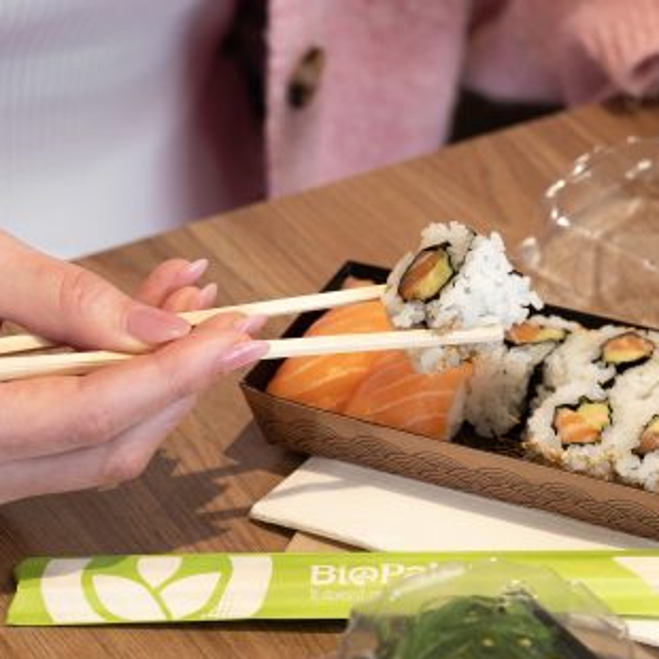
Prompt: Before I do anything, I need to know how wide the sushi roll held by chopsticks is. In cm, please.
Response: 3.9

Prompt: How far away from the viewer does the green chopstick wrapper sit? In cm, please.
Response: 64.7

